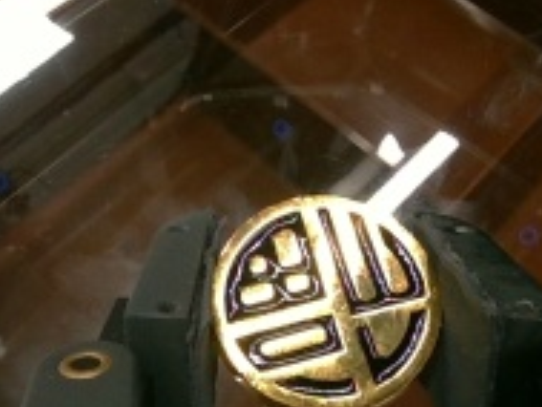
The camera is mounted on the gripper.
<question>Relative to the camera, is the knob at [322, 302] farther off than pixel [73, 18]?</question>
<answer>No.</answer>
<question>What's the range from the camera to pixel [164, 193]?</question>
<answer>23.0 centimetres.</answer>
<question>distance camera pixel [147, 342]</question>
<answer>7.1 centimetres.</answer>
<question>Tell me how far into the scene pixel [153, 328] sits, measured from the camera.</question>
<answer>7.1 centimetres.</answer>
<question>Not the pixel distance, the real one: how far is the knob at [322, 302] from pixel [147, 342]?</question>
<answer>2.3 centimetres.</answer>
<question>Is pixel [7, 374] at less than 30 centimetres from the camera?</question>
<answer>Yes.</answer>
